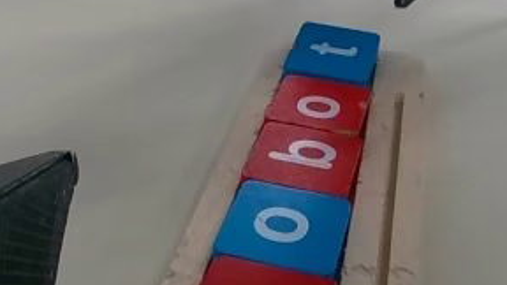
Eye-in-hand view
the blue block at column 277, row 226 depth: 19.7 centimeters
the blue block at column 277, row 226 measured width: 3.4 centimeters
